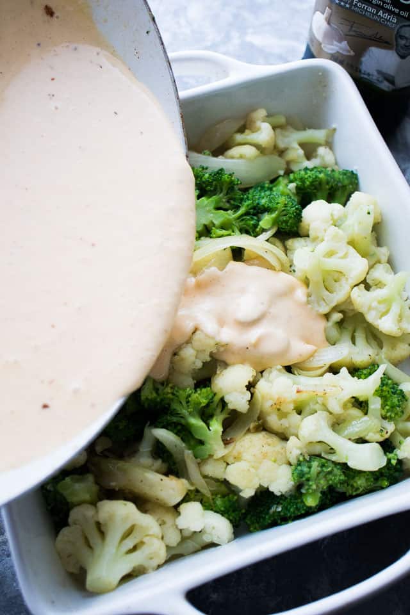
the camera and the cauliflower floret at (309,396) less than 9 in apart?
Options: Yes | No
No
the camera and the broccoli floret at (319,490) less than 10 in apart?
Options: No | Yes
No
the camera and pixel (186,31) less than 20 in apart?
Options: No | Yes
No
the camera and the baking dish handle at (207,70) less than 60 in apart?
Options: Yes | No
Yes
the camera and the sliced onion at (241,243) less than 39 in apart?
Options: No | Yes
Yes
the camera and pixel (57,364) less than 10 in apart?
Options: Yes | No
No
